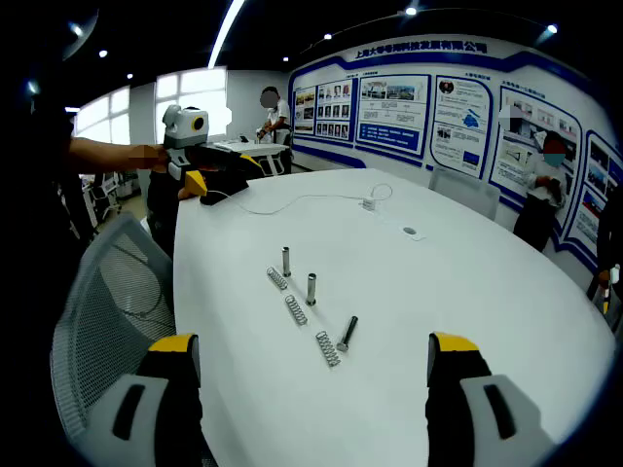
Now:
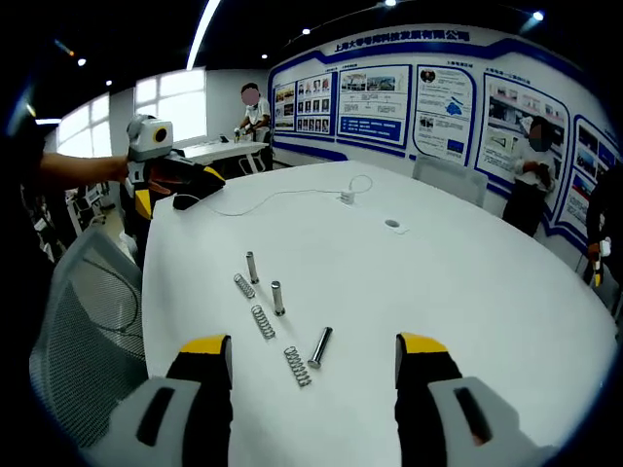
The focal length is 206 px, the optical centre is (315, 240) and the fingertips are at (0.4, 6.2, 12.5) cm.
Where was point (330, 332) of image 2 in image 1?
[356, 320]
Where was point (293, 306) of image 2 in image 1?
[323, 298]
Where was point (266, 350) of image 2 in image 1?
[298, 335]
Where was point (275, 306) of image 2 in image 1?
[308, 297]
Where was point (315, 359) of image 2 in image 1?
[344, 343]
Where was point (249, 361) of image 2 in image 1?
[283, 344]
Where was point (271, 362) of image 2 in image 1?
[303, 345]
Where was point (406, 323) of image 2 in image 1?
[425, 322]
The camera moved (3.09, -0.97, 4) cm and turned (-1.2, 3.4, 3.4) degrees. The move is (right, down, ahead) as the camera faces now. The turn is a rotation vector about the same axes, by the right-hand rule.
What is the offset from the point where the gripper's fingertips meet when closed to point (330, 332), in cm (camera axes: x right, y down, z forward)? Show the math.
In image 1: (356, 320)
Lens distortion: small
Corrected for the turn = (356, 320) rotated by (1.2, -3.4, -3.4) degrees = (348, 312)
Parallax in y = 312 - 332 = -20 px
Pixels from centre = 312 - 240 = 72 px
Depth = (focal length · move down - pixels from centre · move ahead) / parallax = (206 · (-0.97) - 72 · 4) / (-20) = (-199.82 - 288) / (-20) = -487.82 / (-20) = 24.4 cm
Right of the camera ≈ 1.9 cm
Down from the camera ≈ 11.7 cm
Offset = (right, down, depth) - fingertips = (1.9, 11.7, 24.4) - (0.4, 6.2, 12.5) = (1.5, 5.5, 11.9) cm
Is that point where the fingertips would close? no
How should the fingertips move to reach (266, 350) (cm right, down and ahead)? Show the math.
In image 1: (298, 335)
Lens distortion: too large to triangulate
Depth ≈ 22.7 cm
Right of the camera ≈ -6.1 cm
Down from the camera ≈ 13.8 cm
Offset = (right, down, depth) - fingertips = (-6.1, 13.8, 22.7) - (0.4, 6.2, 12.5) = (-6.5, 7.6, 10.2) cm
Is that point where the fingertips would close? no
